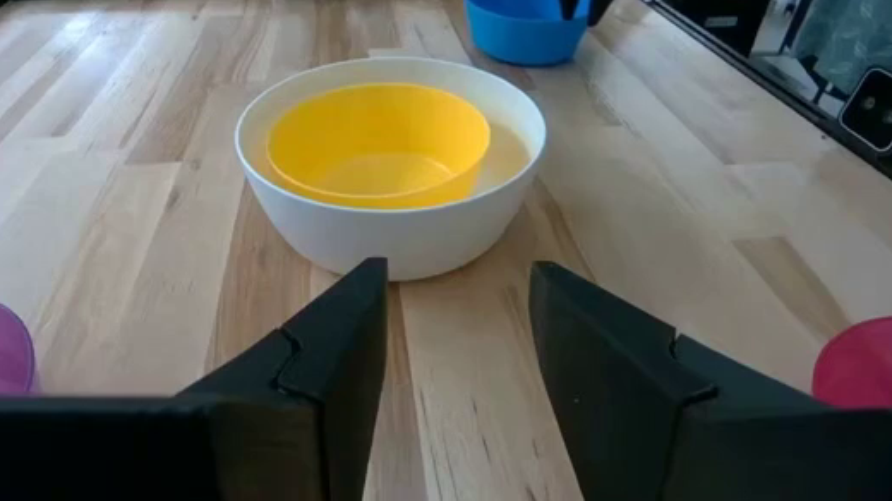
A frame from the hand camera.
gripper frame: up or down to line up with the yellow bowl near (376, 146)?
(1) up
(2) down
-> (2)
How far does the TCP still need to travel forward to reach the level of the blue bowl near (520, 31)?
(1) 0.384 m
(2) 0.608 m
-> (1)
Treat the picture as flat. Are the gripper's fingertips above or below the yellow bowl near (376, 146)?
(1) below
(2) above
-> (1)
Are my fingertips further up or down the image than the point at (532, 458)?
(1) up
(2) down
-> (1)
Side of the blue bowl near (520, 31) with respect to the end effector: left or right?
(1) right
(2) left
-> (1)
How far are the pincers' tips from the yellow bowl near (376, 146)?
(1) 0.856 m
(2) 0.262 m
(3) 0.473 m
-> (2)
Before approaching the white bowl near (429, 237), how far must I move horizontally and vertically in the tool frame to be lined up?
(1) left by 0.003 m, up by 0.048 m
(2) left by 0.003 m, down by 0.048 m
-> (2)
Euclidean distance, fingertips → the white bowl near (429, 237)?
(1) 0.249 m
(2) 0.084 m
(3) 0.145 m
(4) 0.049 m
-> (3)
